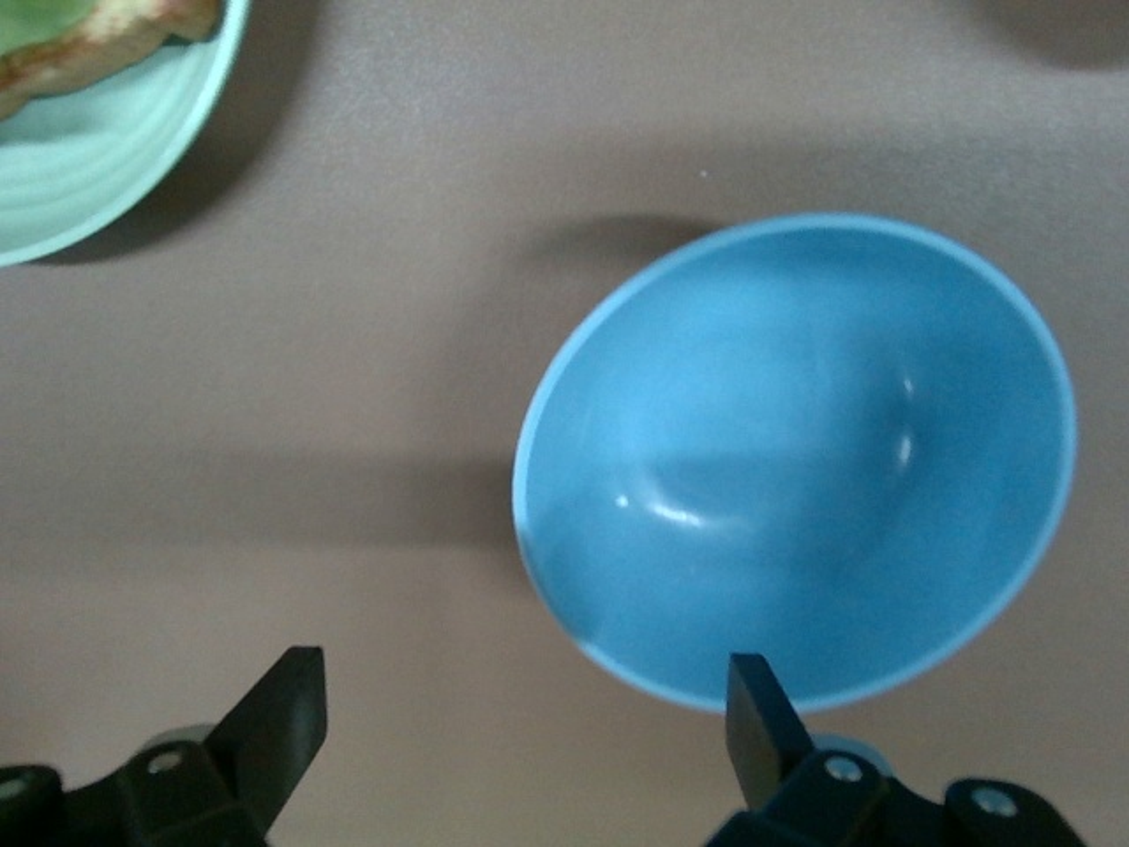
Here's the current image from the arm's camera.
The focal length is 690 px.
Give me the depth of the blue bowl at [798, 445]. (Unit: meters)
0.217 meters.
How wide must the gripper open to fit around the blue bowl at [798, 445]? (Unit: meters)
0.138 meters.
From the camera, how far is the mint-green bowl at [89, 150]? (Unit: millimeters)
182 millimeters.
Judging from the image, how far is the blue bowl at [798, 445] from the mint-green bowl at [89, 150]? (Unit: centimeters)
22.0 centimeters.
